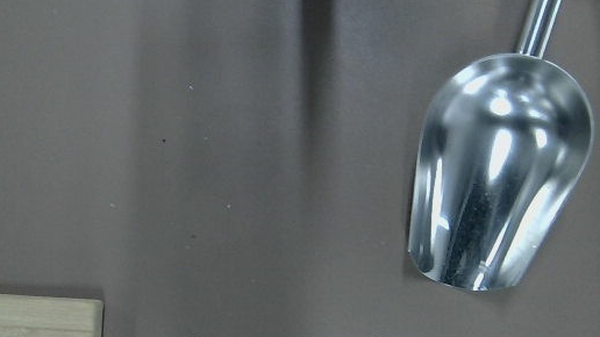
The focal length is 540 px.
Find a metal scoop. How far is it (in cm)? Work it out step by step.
Position in the image: (507, 135)
Edge pixels: (455, 77), (588, 152)
Size in pixels = sqrt((588 - 455)**2 + (152 - 77)**2) = 153 px
Real size ~ 9.1 cm
Depth = focal length * real size / size in pixels = 540 * 9.1 / 153 = 32.1 cm
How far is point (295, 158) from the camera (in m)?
0.382
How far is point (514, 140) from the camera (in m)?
0.338
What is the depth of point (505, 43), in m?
0.373
